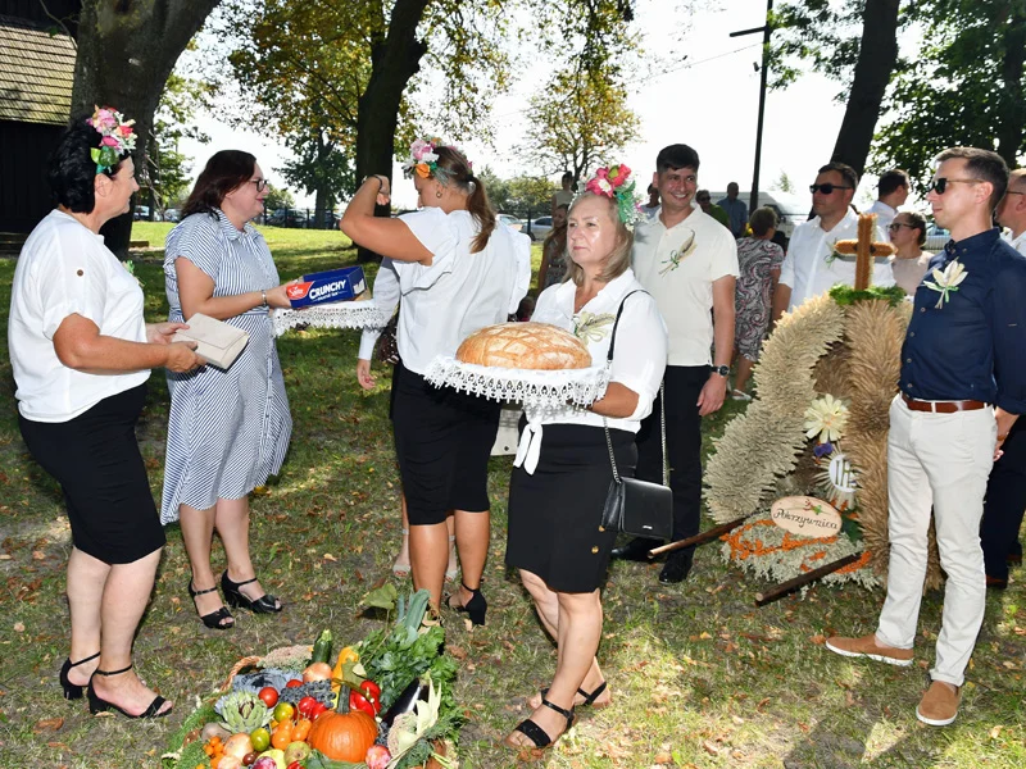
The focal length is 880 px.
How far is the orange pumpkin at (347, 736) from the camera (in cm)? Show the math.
Endpoints: (308, 736), (376, 736)
Real span: about 19.8 cm
Span in pixels = 376 - 308 = 68 px
Depth = focal length * real span / span in pixels = 880 * 19.8 / 68 = 256.2 cm
